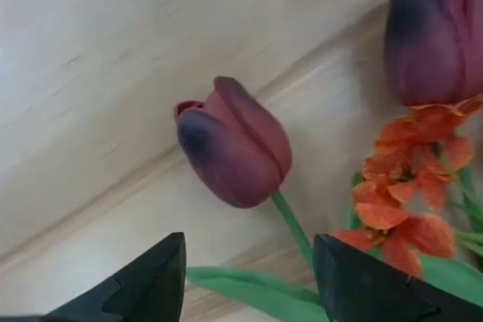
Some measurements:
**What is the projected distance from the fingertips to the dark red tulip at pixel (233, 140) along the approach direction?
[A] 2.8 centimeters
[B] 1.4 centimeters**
[B]

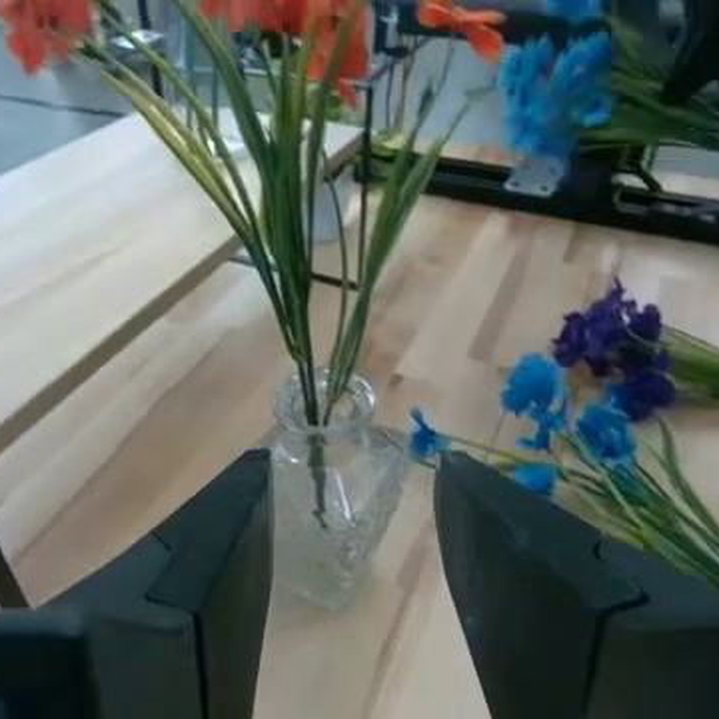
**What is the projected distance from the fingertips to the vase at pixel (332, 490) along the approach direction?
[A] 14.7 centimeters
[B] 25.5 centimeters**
[A]

